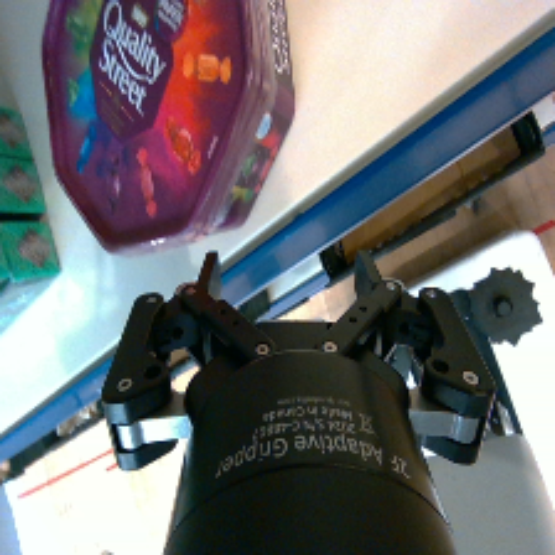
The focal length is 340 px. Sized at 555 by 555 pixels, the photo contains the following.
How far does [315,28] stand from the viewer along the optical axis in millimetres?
234

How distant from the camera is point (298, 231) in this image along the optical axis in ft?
0.86

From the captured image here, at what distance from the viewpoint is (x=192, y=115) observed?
8.29 inches

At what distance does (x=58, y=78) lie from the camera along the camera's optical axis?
273mm

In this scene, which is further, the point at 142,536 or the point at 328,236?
the point at 142,536

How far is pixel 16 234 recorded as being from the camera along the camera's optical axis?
0.37 m

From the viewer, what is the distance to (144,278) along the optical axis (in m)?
0.33

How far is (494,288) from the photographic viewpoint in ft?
2.50

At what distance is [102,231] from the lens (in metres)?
0.25

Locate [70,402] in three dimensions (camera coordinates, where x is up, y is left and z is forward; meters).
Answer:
(-0.121, 0.258, 0.425)

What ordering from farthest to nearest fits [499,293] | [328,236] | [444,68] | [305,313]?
[305,313] > [499,293] > [328,236] > [444,68]

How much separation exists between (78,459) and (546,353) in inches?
87.77

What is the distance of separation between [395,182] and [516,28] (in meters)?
0.09

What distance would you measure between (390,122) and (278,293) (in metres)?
0.59

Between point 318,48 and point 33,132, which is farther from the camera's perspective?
point 33,132

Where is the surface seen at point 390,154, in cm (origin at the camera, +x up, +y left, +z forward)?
(6.0, -7.7, 22.5)

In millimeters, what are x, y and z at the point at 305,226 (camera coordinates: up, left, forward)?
(28, -24, 259)

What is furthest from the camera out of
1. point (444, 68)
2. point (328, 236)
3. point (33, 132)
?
point (33, 132)

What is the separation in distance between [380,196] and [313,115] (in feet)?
0.22

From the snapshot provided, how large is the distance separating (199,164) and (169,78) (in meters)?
0.05

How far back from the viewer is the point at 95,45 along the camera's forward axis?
9.81 inches

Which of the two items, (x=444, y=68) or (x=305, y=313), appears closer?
(x=444, y=68)

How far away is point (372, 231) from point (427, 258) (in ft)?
1.51
